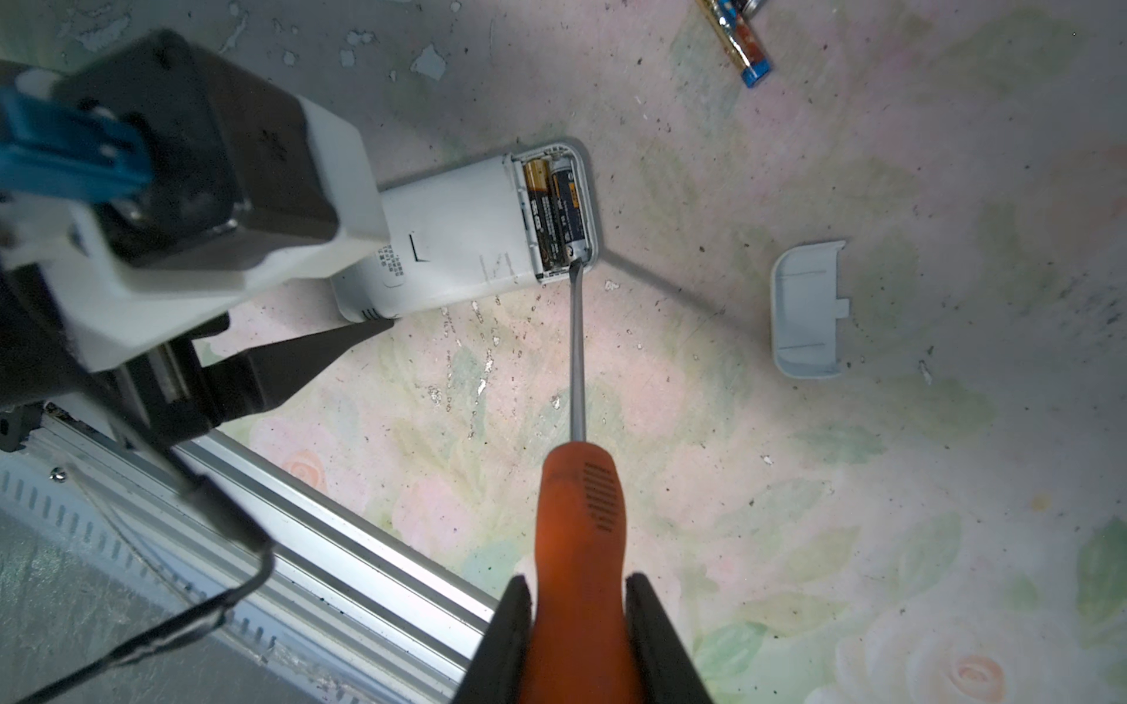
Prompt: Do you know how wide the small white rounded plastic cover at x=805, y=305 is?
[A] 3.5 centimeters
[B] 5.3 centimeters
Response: A

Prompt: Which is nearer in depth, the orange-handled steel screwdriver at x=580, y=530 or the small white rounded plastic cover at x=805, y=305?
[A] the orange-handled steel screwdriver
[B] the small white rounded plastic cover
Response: A

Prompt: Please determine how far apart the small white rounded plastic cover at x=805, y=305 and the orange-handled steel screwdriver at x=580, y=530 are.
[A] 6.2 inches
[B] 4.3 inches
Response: A

